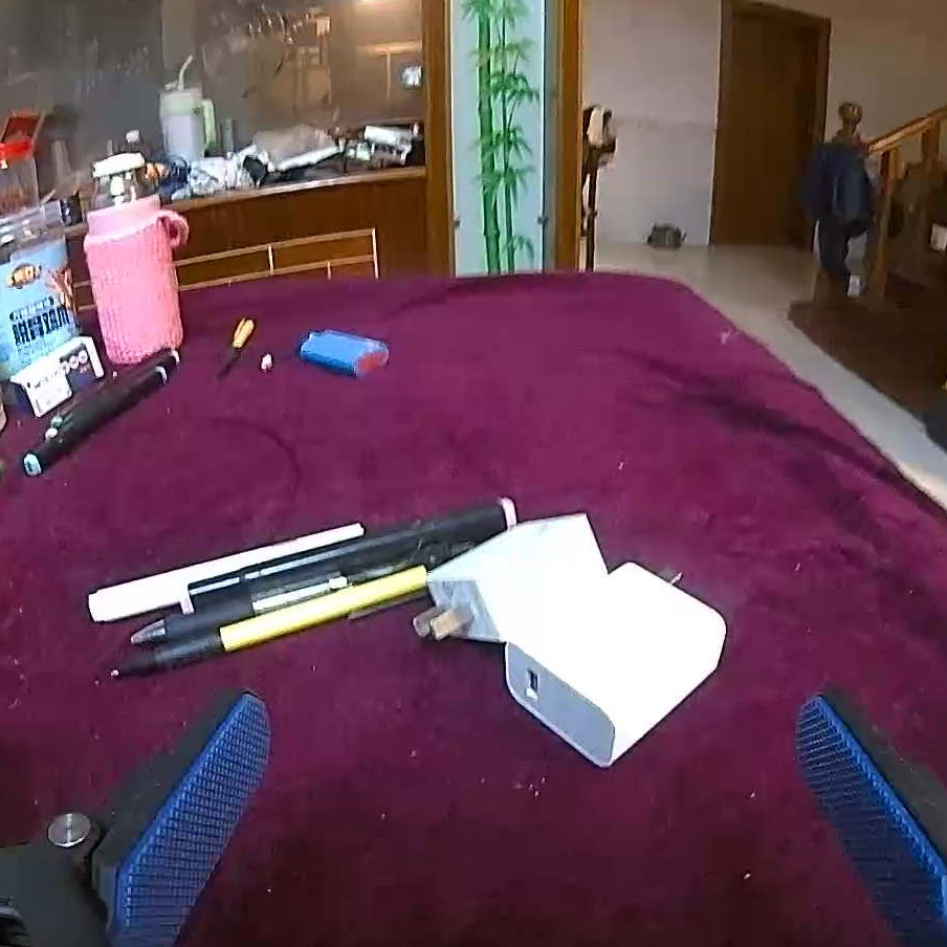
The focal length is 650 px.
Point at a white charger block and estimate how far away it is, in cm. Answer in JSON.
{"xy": [602, 663], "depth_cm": 18.4}
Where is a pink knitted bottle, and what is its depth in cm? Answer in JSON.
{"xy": [131, 238], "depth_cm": 42.2}
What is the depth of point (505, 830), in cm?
16.5
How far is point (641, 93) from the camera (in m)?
3.81
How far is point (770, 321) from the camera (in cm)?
303.0
